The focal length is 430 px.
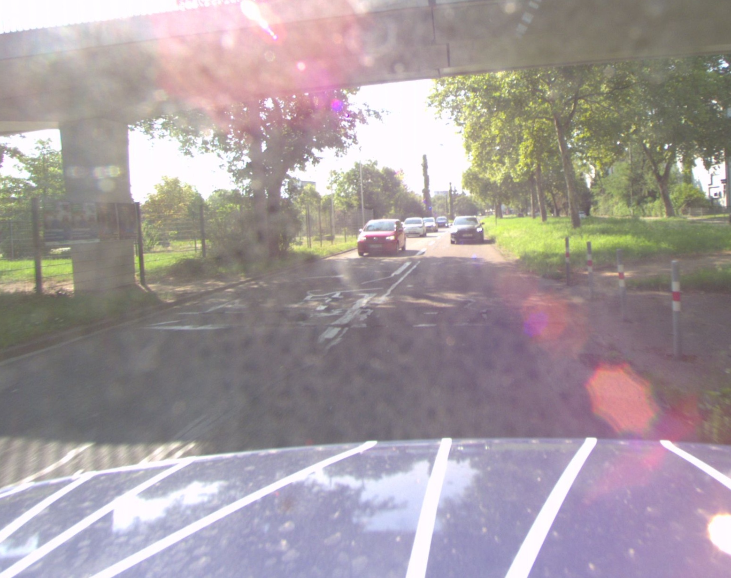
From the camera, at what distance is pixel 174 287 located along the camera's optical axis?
1190 cm

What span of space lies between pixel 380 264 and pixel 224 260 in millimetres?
4860

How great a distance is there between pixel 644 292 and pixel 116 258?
39.1 ft

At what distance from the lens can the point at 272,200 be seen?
15866 mm

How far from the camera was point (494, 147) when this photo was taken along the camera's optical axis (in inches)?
1113

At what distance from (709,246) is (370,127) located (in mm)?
13064

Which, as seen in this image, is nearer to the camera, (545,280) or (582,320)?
(582,320)

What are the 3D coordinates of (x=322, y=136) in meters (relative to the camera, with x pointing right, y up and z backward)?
(-1.59, 5.94, -16.54)

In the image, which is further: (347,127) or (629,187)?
(629,187)

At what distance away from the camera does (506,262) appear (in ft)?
54.4

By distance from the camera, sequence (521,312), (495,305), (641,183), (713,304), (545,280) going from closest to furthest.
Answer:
(713,304) < (521,312) < (495,305) < (545,280) < (641,183)

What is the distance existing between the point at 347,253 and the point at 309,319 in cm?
1275

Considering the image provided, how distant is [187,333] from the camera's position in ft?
24.1

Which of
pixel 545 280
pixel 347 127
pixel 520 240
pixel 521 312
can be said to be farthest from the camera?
pixel 520 240

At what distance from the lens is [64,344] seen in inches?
273

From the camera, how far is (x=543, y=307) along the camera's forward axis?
8406mm

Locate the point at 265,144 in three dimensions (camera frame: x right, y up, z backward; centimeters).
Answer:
(-348, 523, -1571)

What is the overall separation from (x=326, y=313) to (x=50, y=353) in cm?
361

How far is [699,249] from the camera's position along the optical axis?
36.5 ft

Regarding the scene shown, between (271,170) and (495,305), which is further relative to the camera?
(271,170)

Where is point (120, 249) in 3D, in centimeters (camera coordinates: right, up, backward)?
(-553, 102, -1123)

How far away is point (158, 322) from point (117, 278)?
373 centimetres

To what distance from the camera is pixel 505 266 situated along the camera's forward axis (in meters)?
15.2
